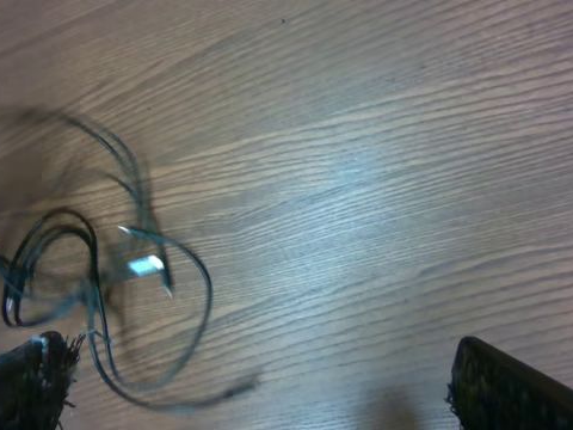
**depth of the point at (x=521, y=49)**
approximately 361 mm

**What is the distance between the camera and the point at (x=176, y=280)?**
approximately 406 mm

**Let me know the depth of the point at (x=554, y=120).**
approximately 351 mm

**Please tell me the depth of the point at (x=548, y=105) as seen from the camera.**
approximately 353 mm

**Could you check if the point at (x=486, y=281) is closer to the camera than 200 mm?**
no

